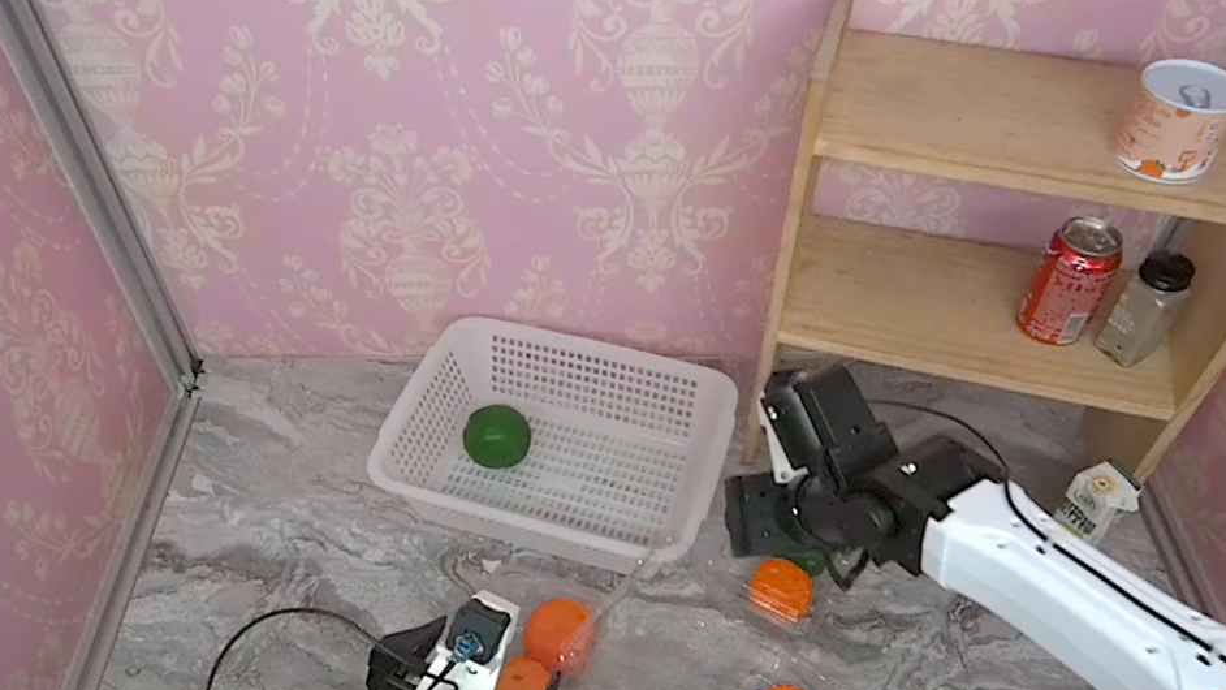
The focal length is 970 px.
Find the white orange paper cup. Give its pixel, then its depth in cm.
(1177, 130), 72.4 cm
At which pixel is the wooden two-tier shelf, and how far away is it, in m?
(1041, 132), 0.802 m
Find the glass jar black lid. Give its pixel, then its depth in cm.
(1138, 333), 89.8 cm
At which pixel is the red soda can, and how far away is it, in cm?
(1065, 288), 88.5 cm
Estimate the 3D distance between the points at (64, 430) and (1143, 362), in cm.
108.7
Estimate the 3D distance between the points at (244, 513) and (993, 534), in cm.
82.0
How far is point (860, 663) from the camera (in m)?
0.969
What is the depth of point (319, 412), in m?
1.184
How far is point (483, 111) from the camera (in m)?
0.995
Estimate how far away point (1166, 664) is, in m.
0.479
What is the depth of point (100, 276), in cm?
109.4
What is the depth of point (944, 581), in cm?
58.8
